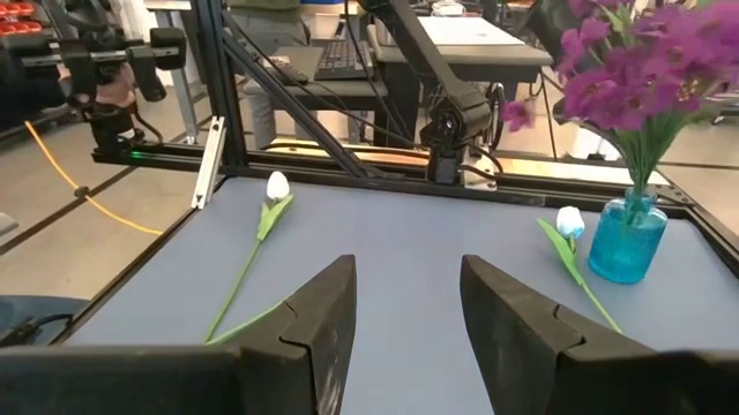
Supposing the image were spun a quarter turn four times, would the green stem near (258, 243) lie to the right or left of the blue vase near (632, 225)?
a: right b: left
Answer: b
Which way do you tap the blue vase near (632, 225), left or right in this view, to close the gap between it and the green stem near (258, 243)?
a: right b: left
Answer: b
